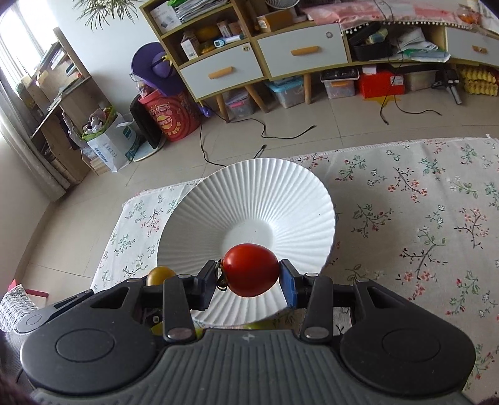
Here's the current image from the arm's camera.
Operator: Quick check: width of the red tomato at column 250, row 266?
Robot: 3.1 cm.
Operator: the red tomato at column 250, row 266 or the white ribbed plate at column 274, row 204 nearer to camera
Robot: The red tomato.
